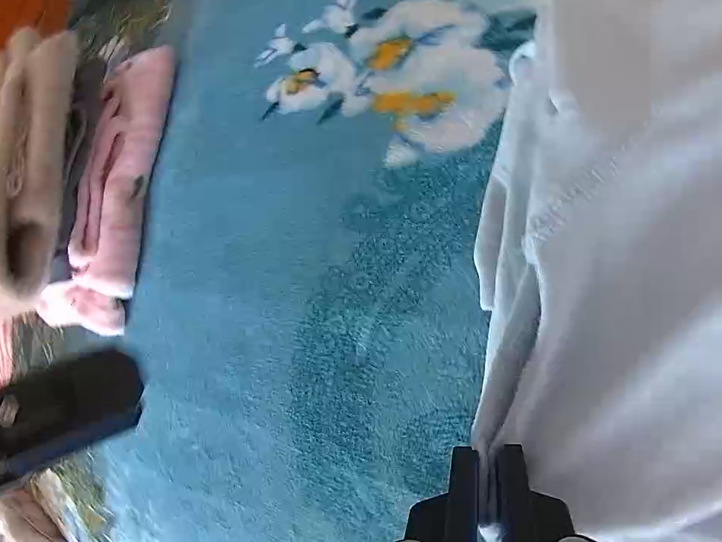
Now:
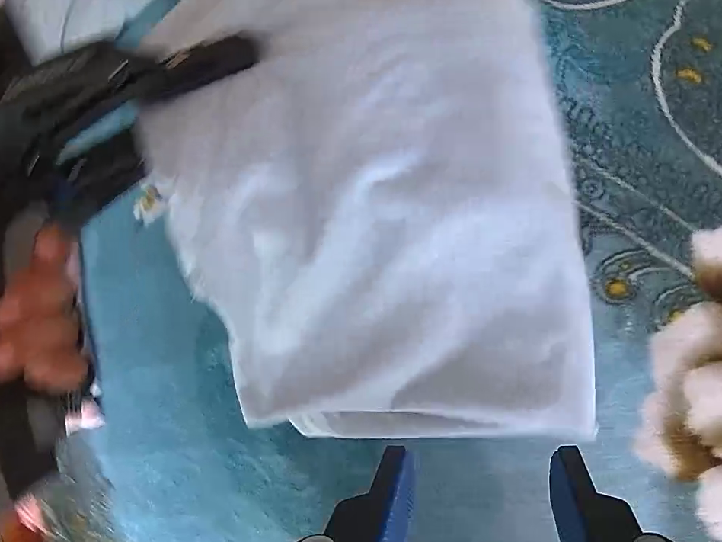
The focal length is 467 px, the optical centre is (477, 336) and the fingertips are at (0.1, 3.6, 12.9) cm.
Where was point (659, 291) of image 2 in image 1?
out of view
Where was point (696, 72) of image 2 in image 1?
out of view
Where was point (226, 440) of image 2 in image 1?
[321, 439]
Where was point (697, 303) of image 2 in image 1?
out of view
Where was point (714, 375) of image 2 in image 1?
out of view
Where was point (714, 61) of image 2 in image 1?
out of view
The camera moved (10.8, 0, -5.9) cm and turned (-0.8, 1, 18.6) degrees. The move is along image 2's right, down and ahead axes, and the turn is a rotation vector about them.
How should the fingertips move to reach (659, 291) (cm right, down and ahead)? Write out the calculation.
Same point in image 1: out of view, so can't triangulate
Depth by eye ≈ 16.8 cm
Right of the camera ≈ 7.0 cm
Down from the camera ≈ -1.7 cm
Offset = (right, down, depth) − fingertips = (7.0, -1.7, 16.8) − (0.1, 3.6, 12.9) = (6.9, -5.3, 3.9) cm
If I closed now, would that point be between the fingertips? no
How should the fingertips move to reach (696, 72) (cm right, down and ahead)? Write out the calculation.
Same point in image 1: out of view, so can't triangulate
Depth by eye ≈ 14.9 cm
Right of the camera ≈ 8.7 cm
Down from the camera ≈ -10.5 cm
Offset = (right, down, depth) − fingertips = (8.7, -10.5, 14.9) − (0.1, 3.6, 12.9) = (8.6, -14.1, 2.0) cm
If I closed now, would that point be between the fingertips? no
